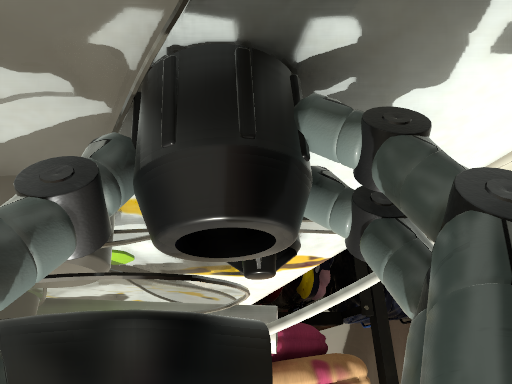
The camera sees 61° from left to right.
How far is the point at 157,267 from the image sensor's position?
1.072 ft

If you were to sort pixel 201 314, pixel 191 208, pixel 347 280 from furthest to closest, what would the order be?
pixel 347 280 → pixel 201 314 → pixel 191 208

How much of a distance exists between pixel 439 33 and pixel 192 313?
0.329ft

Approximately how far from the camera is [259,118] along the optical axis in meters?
0.106

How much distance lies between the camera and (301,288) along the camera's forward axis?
3.392 ft

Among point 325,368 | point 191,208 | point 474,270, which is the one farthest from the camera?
point 325,368

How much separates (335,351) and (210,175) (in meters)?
1.401

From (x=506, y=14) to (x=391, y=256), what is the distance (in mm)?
69

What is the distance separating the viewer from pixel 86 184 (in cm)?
9.7

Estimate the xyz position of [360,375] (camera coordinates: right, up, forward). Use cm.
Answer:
(20.0, -35.1, 83.4)

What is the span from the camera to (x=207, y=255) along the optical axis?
0.419 feet

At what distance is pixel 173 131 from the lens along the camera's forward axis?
4.09 inches

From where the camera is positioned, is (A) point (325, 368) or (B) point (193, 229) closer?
(B) point (193, 229)

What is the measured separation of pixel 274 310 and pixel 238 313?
0.95 inches

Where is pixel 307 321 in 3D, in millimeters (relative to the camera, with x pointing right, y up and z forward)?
(124, -313, 1055)

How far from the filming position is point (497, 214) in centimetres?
7.0

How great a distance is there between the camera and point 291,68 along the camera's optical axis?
0.413ft

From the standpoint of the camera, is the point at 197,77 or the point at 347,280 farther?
the point at 347,280

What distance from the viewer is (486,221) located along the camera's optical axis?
0.069 m

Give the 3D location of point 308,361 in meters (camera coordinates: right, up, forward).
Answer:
(0.101, -0.327, 0.841)

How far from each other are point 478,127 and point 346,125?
0.082 m

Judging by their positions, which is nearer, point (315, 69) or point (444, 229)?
point (444, 229)
